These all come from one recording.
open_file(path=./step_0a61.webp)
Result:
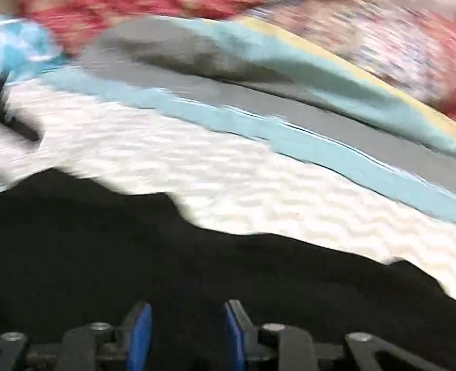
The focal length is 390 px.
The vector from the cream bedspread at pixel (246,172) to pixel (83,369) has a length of 37 centimeters.
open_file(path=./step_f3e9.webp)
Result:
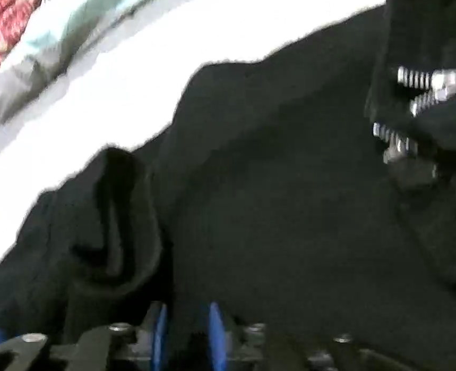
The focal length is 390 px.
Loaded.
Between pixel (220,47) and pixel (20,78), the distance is 55 centimeters.
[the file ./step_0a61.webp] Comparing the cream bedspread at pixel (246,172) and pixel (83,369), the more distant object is the cream bedspread at pixel (246,172).
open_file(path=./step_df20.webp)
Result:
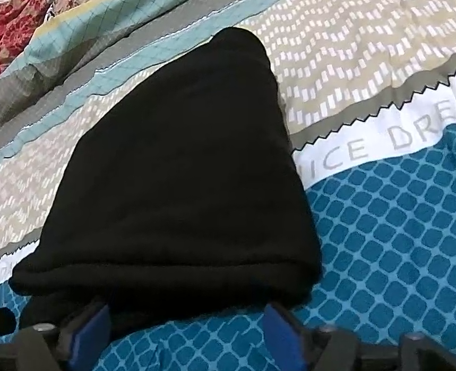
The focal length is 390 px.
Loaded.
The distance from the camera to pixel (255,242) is 20 centimeters.
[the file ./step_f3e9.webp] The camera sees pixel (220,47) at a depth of 39 centimeters.
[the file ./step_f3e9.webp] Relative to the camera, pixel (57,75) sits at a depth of 73 centimeters.
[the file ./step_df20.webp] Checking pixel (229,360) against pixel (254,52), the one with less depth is pixel (229,360).
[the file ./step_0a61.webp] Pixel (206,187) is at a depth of 38 centimeters.
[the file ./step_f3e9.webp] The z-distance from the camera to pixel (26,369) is 6 centimeters.
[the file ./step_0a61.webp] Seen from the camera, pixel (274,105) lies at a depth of 62 centimeters.
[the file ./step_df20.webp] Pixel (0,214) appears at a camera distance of 47 centimeters.
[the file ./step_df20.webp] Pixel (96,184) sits 29 centimeters from the camera.
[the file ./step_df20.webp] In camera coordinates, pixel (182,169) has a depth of 23 centimeters.
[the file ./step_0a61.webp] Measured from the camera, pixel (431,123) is 58 centimeters away.
